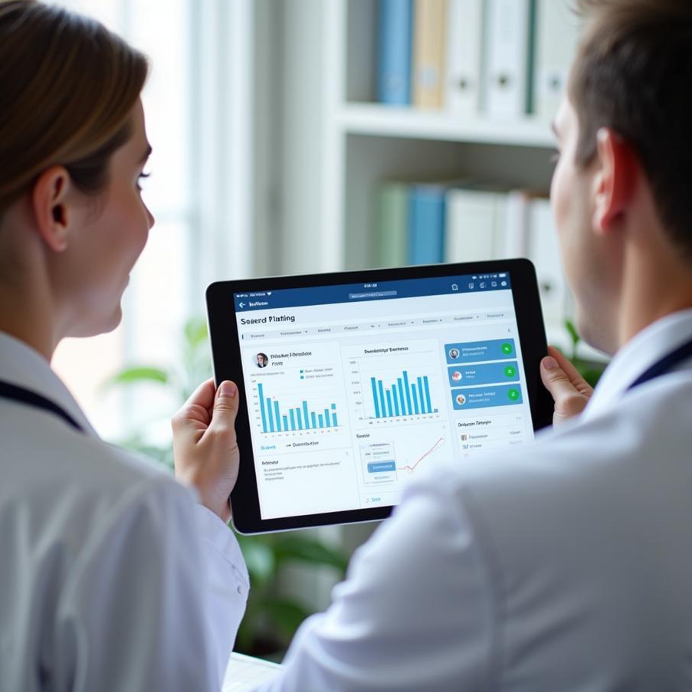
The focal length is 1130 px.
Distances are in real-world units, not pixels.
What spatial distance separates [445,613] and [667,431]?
0.71 feet

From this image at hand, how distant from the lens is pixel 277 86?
9.48 feet

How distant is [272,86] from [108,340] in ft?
2.53

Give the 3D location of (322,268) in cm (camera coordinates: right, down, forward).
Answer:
(-6, -19, 279)

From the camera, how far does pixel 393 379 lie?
4.45ft

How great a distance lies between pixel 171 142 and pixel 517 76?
3.13 ft

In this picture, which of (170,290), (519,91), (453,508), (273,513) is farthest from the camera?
(170,290)

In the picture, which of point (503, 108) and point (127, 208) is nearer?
point (127, 208)

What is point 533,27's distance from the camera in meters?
2.33

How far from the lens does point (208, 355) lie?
2.67m

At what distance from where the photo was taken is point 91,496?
0.86 meters

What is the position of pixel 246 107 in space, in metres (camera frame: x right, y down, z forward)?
(-0.25, -0.59, 2.80)

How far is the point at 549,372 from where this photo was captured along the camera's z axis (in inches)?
54.0

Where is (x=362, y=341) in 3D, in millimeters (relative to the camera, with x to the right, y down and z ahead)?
(19, -6, 1359)

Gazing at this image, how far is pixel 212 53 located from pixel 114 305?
5.87 ft

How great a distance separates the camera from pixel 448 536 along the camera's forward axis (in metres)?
0.83

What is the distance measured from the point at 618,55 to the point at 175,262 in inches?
83.4

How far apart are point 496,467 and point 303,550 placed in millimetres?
1797

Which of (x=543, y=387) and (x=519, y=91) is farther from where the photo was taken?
(x=519, y=91)

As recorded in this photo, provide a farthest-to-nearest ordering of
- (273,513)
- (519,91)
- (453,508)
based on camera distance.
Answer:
(519,91) > (273,513) > (453,508)

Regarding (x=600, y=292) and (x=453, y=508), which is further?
(x=600, y=292)

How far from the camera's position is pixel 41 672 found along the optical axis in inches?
35.0

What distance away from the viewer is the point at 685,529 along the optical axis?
82 centimetres
